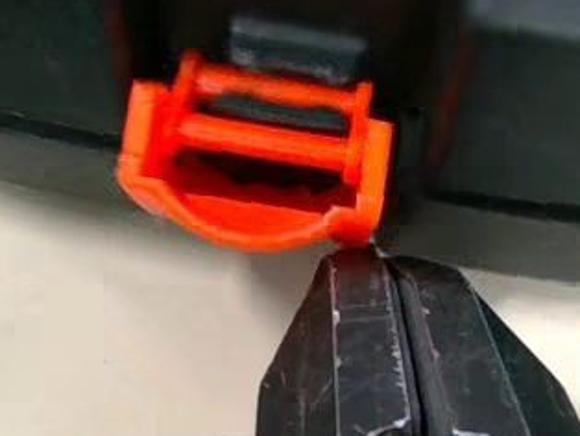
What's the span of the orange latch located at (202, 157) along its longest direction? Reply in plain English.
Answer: From one end to the other, the orange latch located at (202, 157) is roughly 2.5 cm.
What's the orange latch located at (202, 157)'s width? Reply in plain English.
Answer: The real width of the orange latch located at (202, 157) is roughly 1.8 cm.
